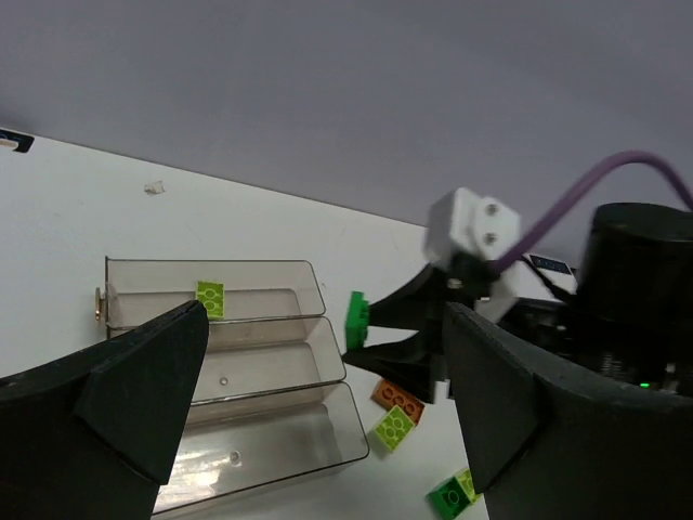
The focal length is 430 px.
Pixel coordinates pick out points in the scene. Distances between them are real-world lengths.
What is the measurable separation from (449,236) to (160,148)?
504 mm

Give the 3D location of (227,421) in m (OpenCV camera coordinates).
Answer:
(-0.113, 0.162, 0.433)

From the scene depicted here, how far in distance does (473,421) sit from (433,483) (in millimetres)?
430

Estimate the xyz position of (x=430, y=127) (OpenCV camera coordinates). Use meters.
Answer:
(0.132, -0.196, 0.609)

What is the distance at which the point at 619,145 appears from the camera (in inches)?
26.57

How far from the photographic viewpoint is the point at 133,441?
0.320 feet

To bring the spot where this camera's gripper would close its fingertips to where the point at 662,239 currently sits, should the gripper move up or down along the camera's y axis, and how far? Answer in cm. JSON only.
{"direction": "up", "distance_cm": 2.9}

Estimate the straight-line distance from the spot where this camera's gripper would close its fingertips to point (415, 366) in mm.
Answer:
174

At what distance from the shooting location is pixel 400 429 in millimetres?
484

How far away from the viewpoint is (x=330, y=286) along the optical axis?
0.601 meters

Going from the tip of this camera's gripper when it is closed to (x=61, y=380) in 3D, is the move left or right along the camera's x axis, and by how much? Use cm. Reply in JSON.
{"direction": "left", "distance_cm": 4.6}

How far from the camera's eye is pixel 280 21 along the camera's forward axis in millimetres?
474

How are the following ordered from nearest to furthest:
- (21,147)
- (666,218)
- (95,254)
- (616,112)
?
1. (666,218)
2. (95,254)
3. (21,147)
4. (616,112)

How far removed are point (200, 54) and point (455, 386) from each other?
50.0 centimetres

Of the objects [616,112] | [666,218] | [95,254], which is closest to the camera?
[666,218]

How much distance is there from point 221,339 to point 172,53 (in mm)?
335

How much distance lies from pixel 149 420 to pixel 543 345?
0.228 m

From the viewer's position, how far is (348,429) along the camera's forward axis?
0.446 meters

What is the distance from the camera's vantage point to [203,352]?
14.5 cm

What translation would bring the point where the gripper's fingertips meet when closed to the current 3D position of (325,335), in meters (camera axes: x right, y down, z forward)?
(-0.010, 0.066, 0.346)

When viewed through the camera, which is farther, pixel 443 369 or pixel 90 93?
pixel 90 93

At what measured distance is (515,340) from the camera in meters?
0.105

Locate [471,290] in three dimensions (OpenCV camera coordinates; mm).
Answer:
(70, 14, 222)

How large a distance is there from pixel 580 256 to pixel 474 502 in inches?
25.32

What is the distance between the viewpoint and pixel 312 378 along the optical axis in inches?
19.68

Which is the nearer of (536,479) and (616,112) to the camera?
(536,479)

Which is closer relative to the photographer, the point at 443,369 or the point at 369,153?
the point at 443,369
